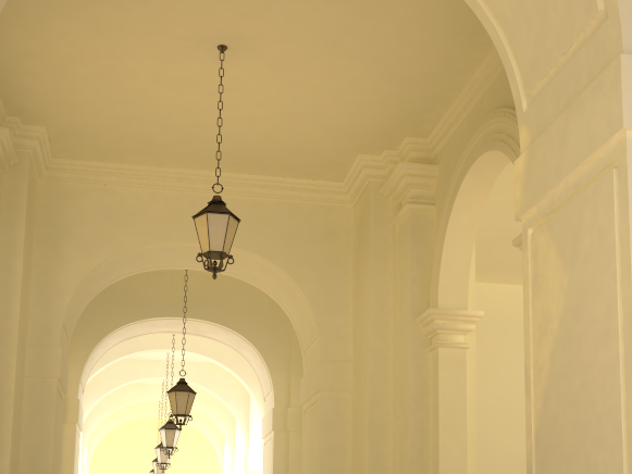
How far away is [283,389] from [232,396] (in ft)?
30.1

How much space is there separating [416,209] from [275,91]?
7.70 feet

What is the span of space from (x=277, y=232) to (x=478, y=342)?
6.49 metres

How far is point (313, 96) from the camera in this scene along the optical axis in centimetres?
1160

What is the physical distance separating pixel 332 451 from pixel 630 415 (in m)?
8.47

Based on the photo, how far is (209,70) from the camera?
36.2 feet

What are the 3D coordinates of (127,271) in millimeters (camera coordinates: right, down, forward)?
(-2825, 512, 14372)

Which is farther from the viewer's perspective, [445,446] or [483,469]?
[483,469]

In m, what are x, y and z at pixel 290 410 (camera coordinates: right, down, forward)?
(-0.46, 3.20, 17.45)

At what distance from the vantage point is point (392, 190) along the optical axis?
12940 mm

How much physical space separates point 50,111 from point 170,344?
1154 cm

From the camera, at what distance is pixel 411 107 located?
11833 mm

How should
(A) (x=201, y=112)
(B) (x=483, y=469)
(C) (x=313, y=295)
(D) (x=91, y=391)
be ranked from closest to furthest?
(A) (x=201, y=112), (C) (x=313, y=295), (B) (x=483, y=469), (D) (x=91, y=391)

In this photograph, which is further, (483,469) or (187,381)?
(187,381)

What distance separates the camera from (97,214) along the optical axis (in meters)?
13.4

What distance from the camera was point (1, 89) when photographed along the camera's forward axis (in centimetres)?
1152

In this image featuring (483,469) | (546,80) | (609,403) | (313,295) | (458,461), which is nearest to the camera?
(609,403)

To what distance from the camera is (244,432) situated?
26.3 meters

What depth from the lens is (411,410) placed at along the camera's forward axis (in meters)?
11.6

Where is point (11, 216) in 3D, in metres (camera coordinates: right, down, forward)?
(-3.85, -0.25, 12.18)

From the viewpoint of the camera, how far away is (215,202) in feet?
32.6

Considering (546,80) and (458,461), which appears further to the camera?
(458,461)

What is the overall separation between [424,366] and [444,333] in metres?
0.51
